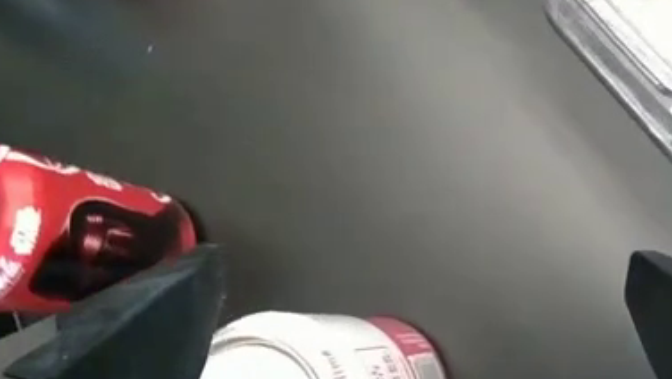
From the lens, the spot at (394, 176) is about 0.290 m away.
From the lens, the spot at (50, 149) is about 0.389 m away.
From the lens, the spot at (597, 227) is about 0.247 m away.
From the lens, the spot at (143, 353) is about 0.079 m away.
From the lens, the spot at (392, 202) is about 0.287 m away.
From the lens, the spot at (413, 251) is about 0.278 m away.
